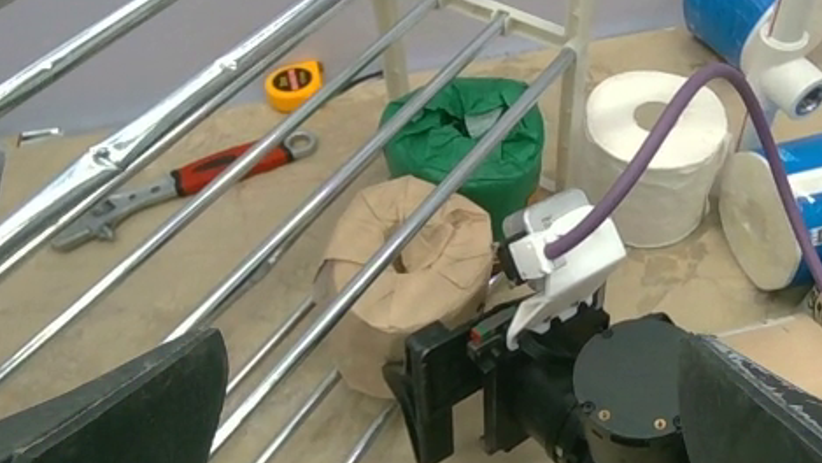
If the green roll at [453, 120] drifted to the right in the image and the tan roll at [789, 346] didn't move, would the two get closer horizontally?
yes
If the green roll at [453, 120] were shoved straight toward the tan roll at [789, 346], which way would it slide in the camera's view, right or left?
right
